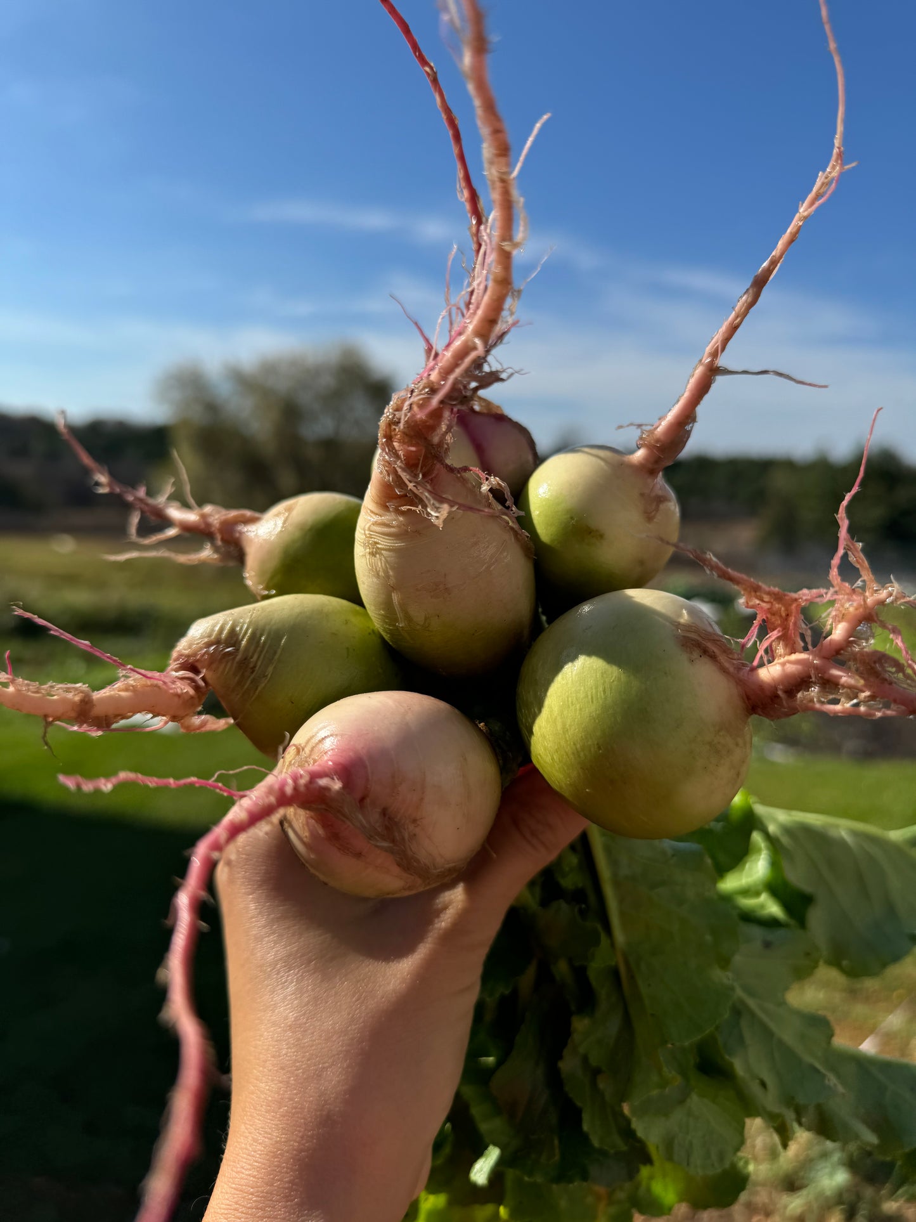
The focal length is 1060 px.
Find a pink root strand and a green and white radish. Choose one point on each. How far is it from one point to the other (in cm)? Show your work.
Pink root strand: at (170, 512), depth ≈ 44.0 cm
Green and white radish: at (635, 713), depth ≈ 29.4 cm
Difference across the image ≈ 18.2 cm
Depth difference = 44.0 - 29.4 = 14.6 cm
Distance = √(difference across the image² + depth difference²) = √(18.2² + 14.6²) = 23.3 cm
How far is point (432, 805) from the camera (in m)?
0.303
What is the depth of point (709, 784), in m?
0.298
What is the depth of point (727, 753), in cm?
30.0
